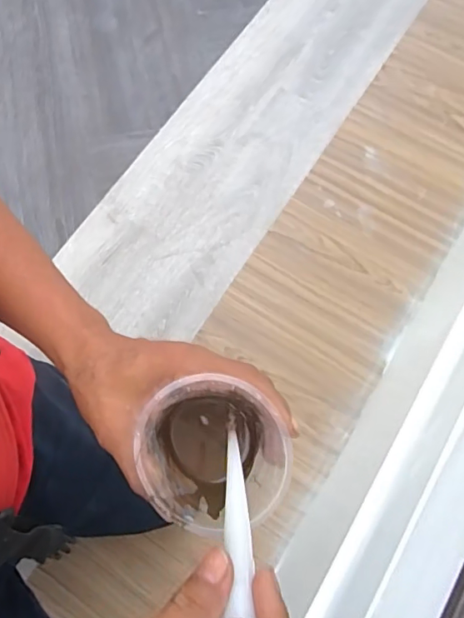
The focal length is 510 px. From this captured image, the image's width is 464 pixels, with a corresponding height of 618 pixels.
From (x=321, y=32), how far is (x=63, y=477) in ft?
3.62

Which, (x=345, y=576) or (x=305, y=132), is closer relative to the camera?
(x=345, y=576)

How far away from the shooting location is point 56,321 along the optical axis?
34.2 centimetres

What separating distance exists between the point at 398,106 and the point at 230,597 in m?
1.15

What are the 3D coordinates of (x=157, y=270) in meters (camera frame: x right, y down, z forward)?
(-0.155, -0.072, 0.966)

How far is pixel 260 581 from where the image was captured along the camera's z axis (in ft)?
0.83

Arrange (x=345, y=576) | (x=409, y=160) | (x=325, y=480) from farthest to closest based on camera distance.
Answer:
(x=409, y=160) > (x=325, y=480) > (x=345, y=576)

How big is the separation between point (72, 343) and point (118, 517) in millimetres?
382

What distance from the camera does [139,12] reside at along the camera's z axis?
1201mm

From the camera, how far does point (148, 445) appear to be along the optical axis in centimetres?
30.7

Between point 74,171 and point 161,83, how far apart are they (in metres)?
0.28

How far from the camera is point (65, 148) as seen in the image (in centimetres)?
104.3

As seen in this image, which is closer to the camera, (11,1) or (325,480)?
(325,480)

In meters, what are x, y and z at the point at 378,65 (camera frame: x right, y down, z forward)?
(0.288, -0.522, 1.211)

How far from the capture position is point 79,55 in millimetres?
1126

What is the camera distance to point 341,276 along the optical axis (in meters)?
1.02

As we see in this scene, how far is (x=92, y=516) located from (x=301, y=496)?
40.2cm

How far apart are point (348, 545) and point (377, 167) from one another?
75.0 cm

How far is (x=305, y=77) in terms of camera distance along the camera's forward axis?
3.854ft

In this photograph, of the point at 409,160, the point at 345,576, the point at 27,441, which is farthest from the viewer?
the point at 409,160

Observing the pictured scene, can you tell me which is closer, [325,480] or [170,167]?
[325,480]

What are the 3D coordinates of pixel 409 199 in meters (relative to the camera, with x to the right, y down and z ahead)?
(0.322, -0.211, 1.109)

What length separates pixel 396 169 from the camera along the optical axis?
113.2 cm
